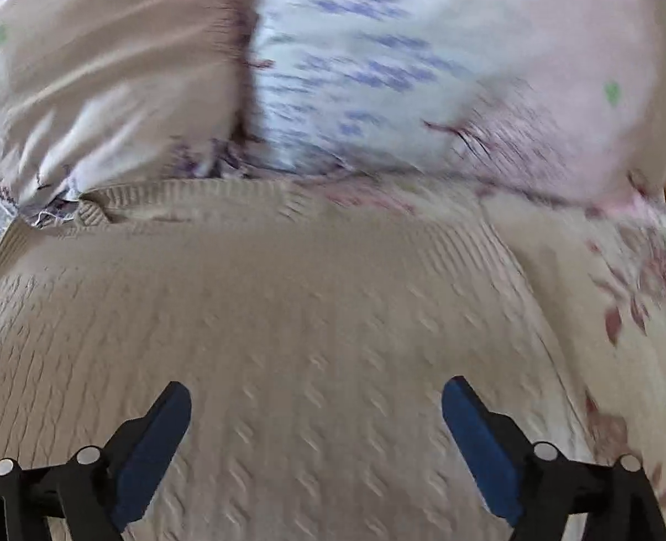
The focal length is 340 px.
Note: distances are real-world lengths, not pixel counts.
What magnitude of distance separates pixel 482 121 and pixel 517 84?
0.147ft

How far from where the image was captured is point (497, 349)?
158 mm

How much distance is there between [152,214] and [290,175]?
0.393 feet

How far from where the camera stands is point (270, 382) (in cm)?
14.7

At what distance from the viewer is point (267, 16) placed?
20.5cm

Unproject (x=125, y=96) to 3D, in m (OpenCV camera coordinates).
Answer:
(-0.158, -0.138, 0.204)

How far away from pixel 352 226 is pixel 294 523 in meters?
0.184

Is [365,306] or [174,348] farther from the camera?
[365,306]

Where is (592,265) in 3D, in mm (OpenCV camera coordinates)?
(225, -8, 232)

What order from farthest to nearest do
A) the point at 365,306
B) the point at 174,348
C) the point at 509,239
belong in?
the point at 509,239 → the point at 365,306 → the point at 174,348

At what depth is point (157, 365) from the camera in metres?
0.149

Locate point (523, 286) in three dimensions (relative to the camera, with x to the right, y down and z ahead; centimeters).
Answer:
(11.5, 0.8, 18.2)

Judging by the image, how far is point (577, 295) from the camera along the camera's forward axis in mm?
212

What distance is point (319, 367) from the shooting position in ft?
0.504

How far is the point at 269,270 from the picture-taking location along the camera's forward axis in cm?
20.1

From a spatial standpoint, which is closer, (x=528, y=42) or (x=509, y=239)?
(x=528, y=42)

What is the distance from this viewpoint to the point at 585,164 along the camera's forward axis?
235 millimetres

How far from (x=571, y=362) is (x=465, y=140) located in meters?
0.185

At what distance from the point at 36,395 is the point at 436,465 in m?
0.199

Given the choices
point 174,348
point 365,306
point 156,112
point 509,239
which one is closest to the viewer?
point 174,348

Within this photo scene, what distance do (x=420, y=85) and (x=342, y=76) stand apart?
57mm

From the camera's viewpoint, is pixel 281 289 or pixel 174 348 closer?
pixel 174 348

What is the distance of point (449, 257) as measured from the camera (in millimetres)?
206
